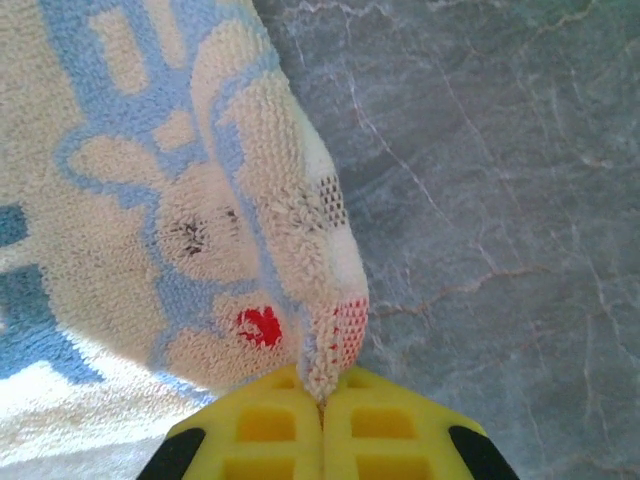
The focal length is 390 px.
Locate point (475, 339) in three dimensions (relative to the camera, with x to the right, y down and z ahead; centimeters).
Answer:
(3.6, 2.5, 9.4)

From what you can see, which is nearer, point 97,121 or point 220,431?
point 220,431

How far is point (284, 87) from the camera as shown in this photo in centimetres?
7.8

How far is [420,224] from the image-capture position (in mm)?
91

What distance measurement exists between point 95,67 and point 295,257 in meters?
0.06

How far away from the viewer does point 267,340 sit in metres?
0.09

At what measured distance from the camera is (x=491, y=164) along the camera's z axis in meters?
0.09

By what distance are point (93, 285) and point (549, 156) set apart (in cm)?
11.0

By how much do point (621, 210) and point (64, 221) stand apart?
0.13 metres

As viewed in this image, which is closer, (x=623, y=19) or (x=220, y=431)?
(x=220, y=431)

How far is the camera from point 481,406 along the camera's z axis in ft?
0.31

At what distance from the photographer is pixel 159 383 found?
9.6cm

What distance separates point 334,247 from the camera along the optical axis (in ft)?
0.26

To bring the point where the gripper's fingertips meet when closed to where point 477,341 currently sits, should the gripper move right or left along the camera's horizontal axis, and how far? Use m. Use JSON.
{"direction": "right", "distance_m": 0.037}

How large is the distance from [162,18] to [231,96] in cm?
2.3

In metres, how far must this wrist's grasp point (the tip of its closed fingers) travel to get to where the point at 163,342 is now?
0.04

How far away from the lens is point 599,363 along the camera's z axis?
93mm

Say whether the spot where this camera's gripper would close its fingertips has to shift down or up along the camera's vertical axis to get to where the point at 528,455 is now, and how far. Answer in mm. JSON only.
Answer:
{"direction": "down", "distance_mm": 19}

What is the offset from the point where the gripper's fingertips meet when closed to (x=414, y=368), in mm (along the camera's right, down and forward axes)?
(22, -3, 2)

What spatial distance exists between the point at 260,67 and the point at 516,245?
0.226 feet

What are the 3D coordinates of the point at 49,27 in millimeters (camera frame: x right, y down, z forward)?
(-60, -46, 85)

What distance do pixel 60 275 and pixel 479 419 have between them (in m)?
0.11

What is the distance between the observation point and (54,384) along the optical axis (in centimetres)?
9.7

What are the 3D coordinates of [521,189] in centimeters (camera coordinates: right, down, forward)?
(4.5, -1.1, 8.9)

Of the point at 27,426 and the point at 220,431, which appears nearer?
the point at 220,431
